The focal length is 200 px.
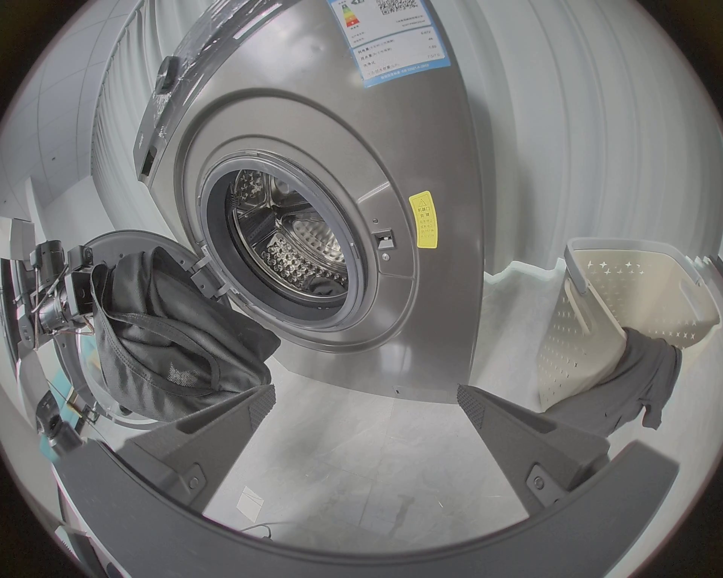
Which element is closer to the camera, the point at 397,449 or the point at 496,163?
the point at 397,449

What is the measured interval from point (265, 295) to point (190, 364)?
262 mm

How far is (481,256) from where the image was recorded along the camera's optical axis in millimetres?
171

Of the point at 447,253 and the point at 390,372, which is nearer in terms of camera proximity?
the point at 447,253

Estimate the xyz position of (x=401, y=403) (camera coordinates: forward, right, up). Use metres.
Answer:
(0.489, 0.109, -0.318)

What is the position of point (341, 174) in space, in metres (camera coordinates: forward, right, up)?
(0.171, -0.020, 0.109)

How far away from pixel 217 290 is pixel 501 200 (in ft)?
2.792

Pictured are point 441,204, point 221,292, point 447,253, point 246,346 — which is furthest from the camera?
point 221,292

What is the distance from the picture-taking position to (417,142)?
128 mm

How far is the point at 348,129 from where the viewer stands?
0.137 metres

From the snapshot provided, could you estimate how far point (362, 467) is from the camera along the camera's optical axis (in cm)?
37.7

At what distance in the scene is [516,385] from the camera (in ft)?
1.314

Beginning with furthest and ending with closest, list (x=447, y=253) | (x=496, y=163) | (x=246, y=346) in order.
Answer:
(x=496, y=163), (x=246, y=346), (x=447, y=253)

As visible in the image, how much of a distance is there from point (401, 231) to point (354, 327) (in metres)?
0.193

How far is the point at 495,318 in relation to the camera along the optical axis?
0.582 meters

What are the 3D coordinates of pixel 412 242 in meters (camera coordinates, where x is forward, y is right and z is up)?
(0.191, 0.050, 0.046)

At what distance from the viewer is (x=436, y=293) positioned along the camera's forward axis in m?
0.220

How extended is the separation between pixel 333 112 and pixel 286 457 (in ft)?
2.419

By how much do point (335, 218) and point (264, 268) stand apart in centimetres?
31.4

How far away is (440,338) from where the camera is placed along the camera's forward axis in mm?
270

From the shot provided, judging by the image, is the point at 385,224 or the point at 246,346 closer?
the point at 385,224

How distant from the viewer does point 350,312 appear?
30.2 cm

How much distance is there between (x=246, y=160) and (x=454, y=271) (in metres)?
0.264
